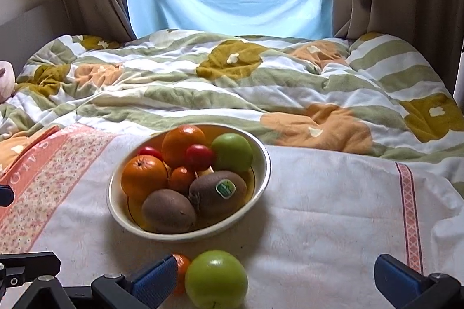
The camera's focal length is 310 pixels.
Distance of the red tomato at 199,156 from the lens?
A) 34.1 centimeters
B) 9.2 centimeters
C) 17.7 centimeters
A) 34.1 centimeters
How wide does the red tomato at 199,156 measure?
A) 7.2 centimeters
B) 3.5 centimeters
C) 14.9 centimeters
B) 3.5 centimeters
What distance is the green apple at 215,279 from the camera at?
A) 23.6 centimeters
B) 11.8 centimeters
A) 23.6 centimeters
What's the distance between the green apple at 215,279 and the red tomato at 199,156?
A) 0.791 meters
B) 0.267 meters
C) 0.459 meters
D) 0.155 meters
D) 0.155 meters
